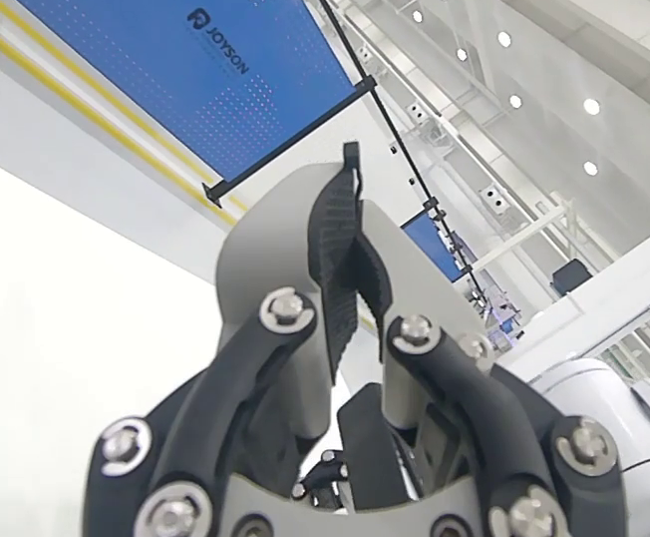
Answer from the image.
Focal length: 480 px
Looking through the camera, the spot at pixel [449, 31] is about 19.0 ft away.
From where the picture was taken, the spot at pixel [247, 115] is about 8.0 ft away.
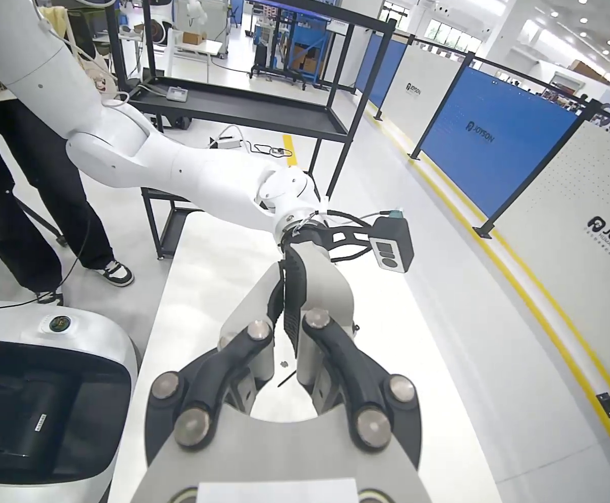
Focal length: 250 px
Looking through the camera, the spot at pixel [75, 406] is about 1.7 ft away.
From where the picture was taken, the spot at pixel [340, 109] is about 10.7 ft away.
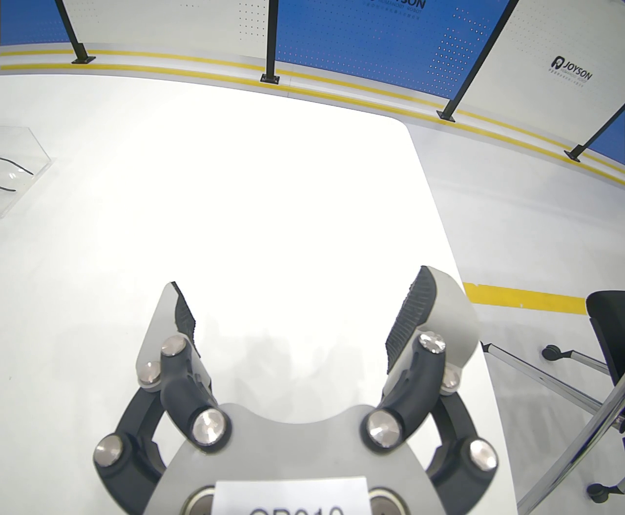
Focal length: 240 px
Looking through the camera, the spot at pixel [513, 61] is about 5.1 ft away.
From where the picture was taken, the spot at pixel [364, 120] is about 1.3 ft away.
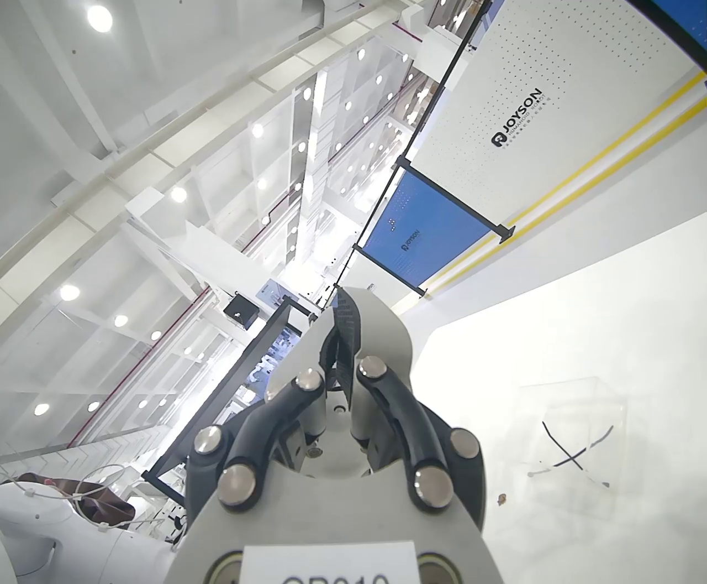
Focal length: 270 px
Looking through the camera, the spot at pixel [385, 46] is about 14.7 ft away.
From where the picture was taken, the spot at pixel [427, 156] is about 6.1 ft away.
